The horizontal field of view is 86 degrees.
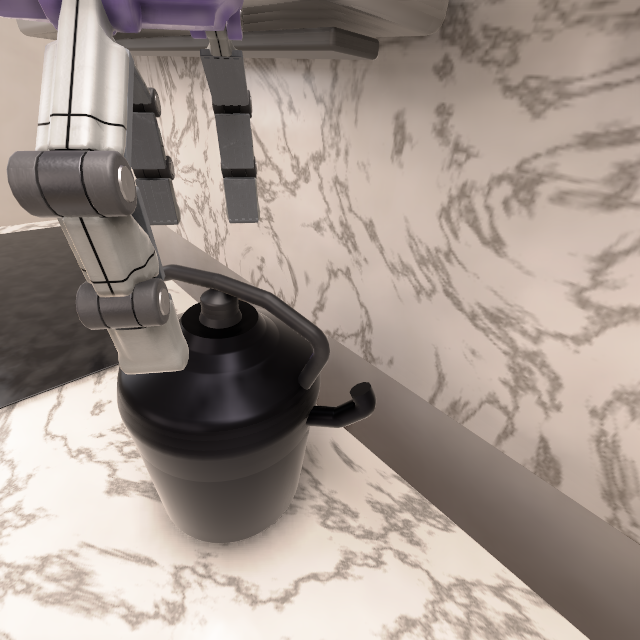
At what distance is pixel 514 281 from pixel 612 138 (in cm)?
18.5

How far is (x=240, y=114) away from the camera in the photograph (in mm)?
201

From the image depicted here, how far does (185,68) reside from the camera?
894 millimetres

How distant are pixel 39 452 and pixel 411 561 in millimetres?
549

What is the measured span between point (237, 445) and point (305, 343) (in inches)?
5.34

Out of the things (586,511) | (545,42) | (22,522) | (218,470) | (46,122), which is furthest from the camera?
(586,511)

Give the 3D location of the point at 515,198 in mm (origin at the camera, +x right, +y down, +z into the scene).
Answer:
(254, -158, 447)

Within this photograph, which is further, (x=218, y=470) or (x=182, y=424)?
(x=218, y=470)

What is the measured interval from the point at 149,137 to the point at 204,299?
0.154 m

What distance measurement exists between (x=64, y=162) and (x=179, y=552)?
0.482m

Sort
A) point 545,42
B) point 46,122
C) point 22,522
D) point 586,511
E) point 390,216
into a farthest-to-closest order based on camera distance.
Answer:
1. point 586,511
2. point 390,216
3. point 22,522
4. point 545,42
5. point 46,122

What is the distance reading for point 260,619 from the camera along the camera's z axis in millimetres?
373

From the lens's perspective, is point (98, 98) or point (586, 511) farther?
point (586, 511)

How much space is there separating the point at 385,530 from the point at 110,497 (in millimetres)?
375

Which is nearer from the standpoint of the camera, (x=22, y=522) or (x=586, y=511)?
(x=22, y=522)

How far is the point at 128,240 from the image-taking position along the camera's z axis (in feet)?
0.306

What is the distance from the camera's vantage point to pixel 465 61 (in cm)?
43.7

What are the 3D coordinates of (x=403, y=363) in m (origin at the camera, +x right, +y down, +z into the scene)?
(0.165, 0.086, 0.681)

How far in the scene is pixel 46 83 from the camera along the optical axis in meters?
0.087

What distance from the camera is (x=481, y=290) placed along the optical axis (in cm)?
51.9

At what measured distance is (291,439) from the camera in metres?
0.349

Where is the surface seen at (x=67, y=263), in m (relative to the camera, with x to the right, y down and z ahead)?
(-0.736, -0.165, 1.003)

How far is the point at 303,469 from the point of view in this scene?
1.727ft
